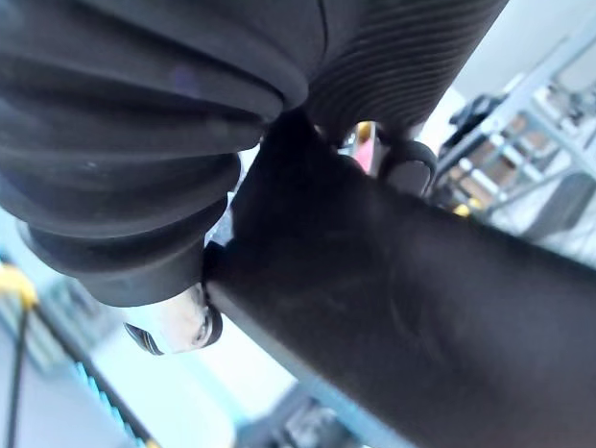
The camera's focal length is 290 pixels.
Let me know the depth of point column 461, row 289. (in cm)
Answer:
7.7 cm.
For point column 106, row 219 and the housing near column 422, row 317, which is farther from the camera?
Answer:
The housing near column 422, row 317.
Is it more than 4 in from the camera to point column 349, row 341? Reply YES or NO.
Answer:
NO.
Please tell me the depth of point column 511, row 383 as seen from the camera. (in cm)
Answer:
6.9 cm.
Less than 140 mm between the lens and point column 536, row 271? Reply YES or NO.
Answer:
YES.
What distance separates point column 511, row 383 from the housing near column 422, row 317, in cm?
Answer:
2.4 cm.
